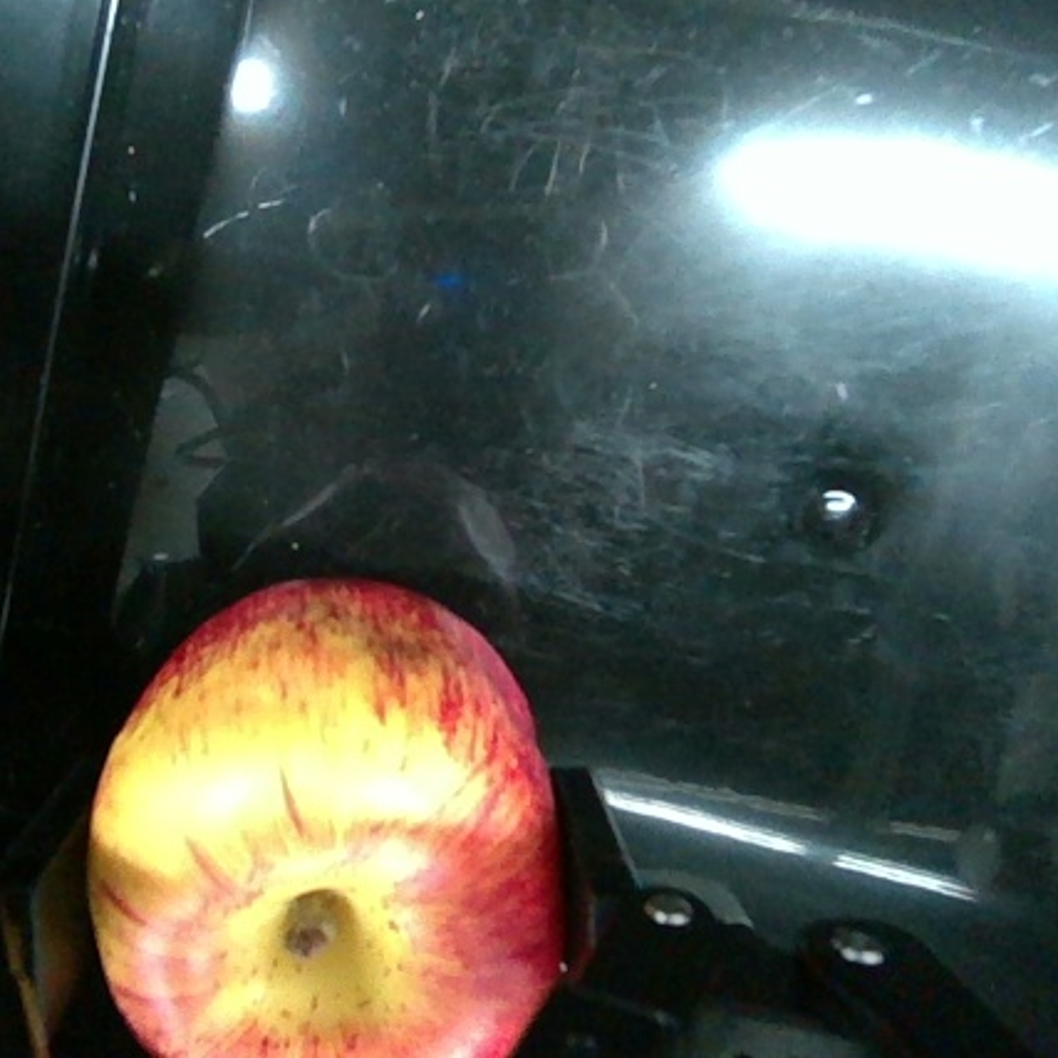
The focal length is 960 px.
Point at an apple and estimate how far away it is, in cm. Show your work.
Location: (328, 870)
Edges: (92, 818), (553, 818)
Span in the image = 553 − 92 = 461 px
Real span ≈ 6.4 cm
Depth = focal length × real span ÷ span in the image = 960 × 6.4 ÷ 461 = 13.3 cm
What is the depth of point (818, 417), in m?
0.172
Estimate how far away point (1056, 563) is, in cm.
17.4
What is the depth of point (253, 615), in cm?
15.0
